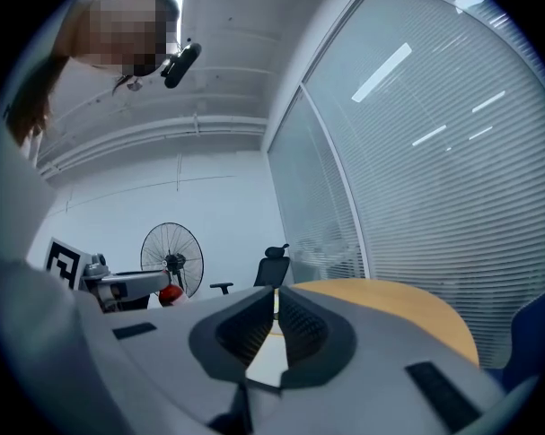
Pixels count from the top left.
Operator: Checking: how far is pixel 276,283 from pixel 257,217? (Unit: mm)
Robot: 968
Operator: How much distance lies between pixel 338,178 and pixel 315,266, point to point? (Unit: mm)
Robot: 820
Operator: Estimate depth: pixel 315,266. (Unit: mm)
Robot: 1190
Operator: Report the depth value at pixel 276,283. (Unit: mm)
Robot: 1185
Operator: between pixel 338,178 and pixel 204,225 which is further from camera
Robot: pixel 204,225
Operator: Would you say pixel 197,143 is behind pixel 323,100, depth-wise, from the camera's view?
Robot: yes
